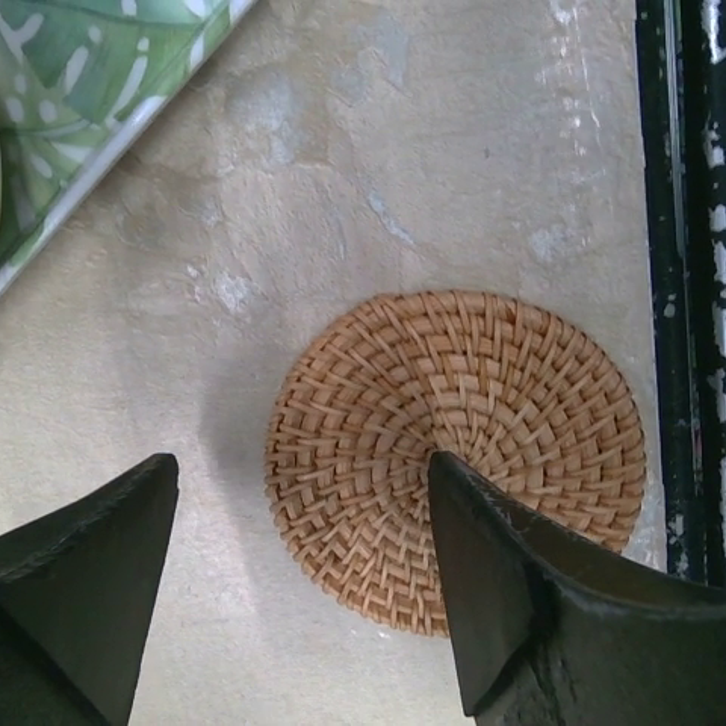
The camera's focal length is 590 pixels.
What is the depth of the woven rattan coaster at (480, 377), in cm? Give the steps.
Actual size ≈ 9.7 cm
Edges: (280, 529), (615, 367)
Size in the image = √((615 − 280)² + (529 − 367)²) = 372 px
Distance from the camera = focal length × actual size / size in the image = 590 × 9.7 / 372 = 15.4 cm
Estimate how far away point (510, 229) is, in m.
0.144
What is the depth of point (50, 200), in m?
0.145
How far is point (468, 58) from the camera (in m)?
0.136
